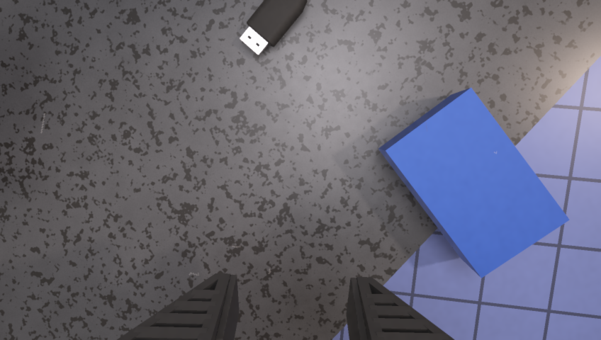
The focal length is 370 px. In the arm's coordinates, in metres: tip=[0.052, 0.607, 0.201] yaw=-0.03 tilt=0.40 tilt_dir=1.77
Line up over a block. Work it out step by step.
Block: at (473, 182)
Where the gripper would land: (311, 222)
Offset right in the image ≈ 0.081 m
Offset up in the image ≈ 0.031 m
Image right, in the arm's axes = (cos(yaw), sin(yaw)) = (cos(-0.03), sin(-0.03)) = (1.000, -0.030)
Image up, in the arm's axes = (-sin(yaw), cos(yaw)) = (0.030, 1.000)
Move = offset right × image right + offset up × image up = 0.081 × (1.000, -0.030) + 0.031 × (0.030, 1.000) = (0.082, 0.029) m
Target = tip + move = (0.052, 0.607) + (0.082, 0.029) = (0.134, 0.636) m
Distance to move = √(0.082² + 0.029²) = 0.087 m
Already lined up (within 0.02 m)? 0.087 ≥ 0.02, so no
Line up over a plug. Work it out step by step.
Plug: at (270, 22)
Where the gripper would land: (311, 222)
Offset right in the image ≈ -0.025 m
Offset up in the image ≈ 0.113 m
Image right, in the arm's axes = (cos(yaw), sin(yaw)) = (cos(-0.03), sin(-0.03)) = (1.000, -0.030)
Image up, in the arm's axes = (-sin(yaw), cos(yaw)) = (0.030, 1.000)
Move = offset right × image right + offset up × image up = -0.025 × (1.000, -0.030) + 0.113 × (0.030, 1.000) = (-0.022, 0.114) m
Target = tip + move = (0.052, 0.607) + (-0.022, 0.114) = (0.030, 0.721) m
Distance to move = √((-0.022)² + 0.114²) = 0.116 m
Already lined up (within 0.02 m)? 0.116 ≥ 0.02, so no
